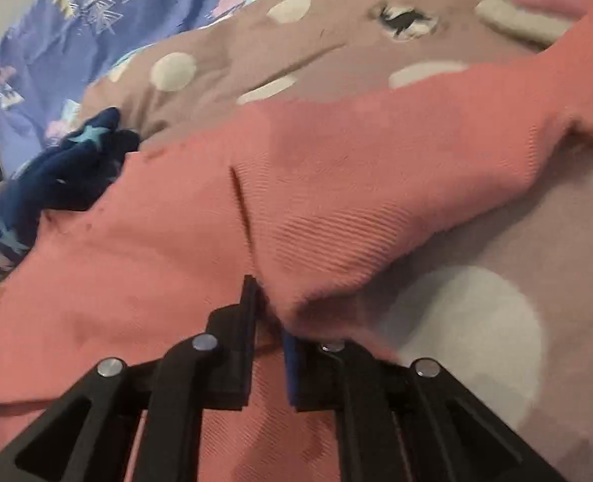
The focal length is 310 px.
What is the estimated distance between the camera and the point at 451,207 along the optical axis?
0.095 meters

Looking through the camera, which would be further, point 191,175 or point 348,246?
point 191,175

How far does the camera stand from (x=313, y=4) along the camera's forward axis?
0.345 m

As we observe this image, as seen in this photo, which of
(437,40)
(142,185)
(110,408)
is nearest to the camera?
(110,408)

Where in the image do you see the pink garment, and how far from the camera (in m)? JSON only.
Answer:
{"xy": [218, 212], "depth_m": 0.148}

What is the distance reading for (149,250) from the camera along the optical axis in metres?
0.161

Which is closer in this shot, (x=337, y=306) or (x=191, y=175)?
(x=337, y=306)

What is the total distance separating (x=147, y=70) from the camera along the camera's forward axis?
377 mm

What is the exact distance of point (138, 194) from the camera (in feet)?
0.640

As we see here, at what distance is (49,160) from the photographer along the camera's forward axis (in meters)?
0.241

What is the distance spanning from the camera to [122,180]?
22.0 centimetres

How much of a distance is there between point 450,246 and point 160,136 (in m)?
0.325

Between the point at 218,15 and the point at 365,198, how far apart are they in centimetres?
73.3

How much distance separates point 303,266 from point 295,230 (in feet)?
0.039

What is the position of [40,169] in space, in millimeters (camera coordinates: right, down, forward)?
(-266, -67, 232)

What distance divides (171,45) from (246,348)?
0.487 meters

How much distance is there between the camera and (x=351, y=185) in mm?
102

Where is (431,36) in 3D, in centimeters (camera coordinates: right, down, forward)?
(15.7, -21.8, 26.1)
